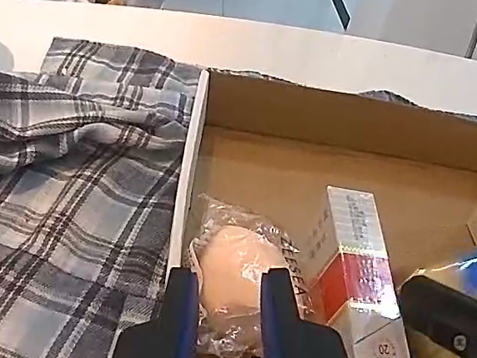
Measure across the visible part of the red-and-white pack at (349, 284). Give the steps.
Real span ≈ 3.1 cm
Edge pixels: (315, 292), (392, 275)
Apparent span = sqrt((392 - 315)^2 + (292 - 275)^2) = 79 px
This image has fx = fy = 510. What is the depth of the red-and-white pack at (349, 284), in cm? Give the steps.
Distance from the camera = focal length * real span / apparent span = 510 * 3.1 / 79 = 20.0 cm
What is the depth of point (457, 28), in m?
1.501
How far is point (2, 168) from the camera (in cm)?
24.7
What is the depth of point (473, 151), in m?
0.314
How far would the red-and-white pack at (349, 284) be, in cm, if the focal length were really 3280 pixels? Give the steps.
Distance from the camera = focal length * real span / apparent span = 3280 * 3.1 / 79 = 128.7 cm
